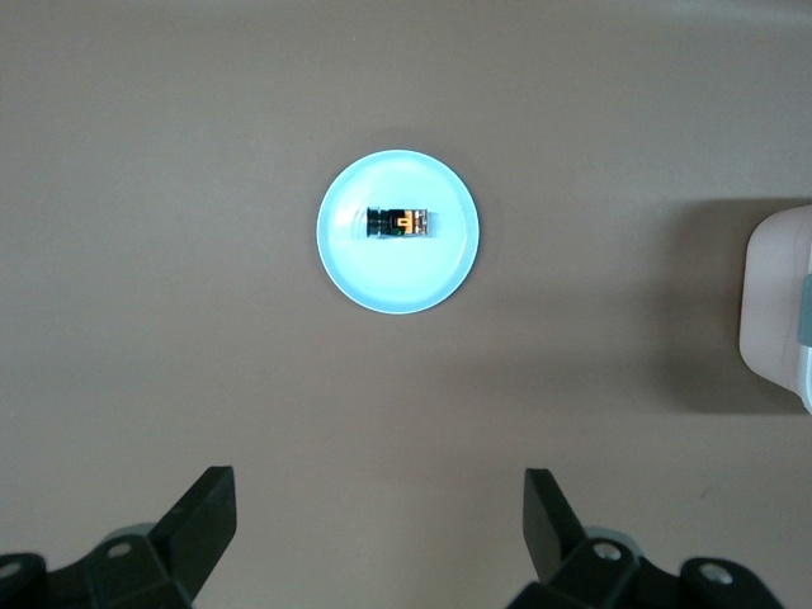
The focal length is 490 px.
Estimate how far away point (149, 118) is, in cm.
56.9
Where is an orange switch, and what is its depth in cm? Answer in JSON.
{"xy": [397, 225], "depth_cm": 54.5}
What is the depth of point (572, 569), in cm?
10.0
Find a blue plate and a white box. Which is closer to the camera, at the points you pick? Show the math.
Blue plate: pixel (349, 267), depth ≈ 57.9 cm
White box: pixel (770, 305), depth ≈ 51.2 cm
Comparison: 51.2 < 57.9
Closer: white box
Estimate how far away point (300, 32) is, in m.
0.55
